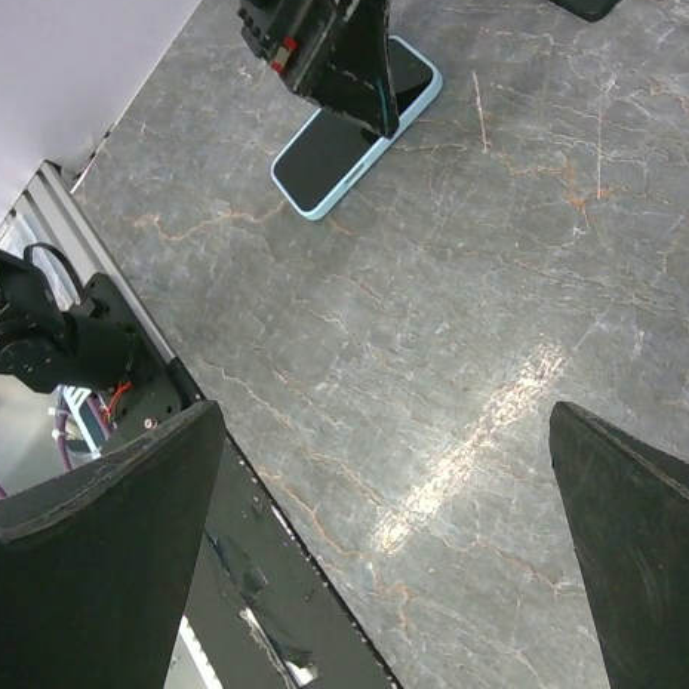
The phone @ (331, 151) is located 35.6 cm from the end effector's fingertips.
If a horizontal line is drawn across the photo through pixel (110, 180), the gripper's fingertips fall below it.
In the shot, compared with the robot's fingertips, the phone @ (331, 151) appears higher.
